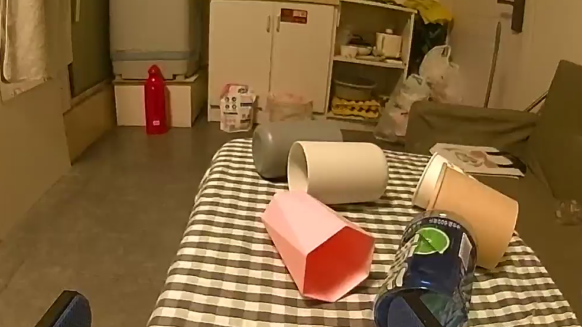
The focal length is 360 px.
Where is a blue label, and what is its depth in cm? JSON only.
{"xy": [429, 267], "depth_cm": 21.0}
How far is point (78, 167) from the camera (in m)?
1.58
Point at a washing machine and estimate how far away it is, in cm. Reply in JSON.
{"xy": [155, 7], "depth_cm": 172.4}
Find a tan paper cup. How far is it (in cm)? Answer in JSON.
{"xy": [471, 211], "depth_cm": 27.1}
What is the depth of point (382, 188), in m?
0.38
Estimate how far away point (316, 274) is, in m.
0.25
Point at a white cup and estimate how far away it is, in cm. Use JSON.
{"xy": [341, 172], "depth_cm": 36.0}
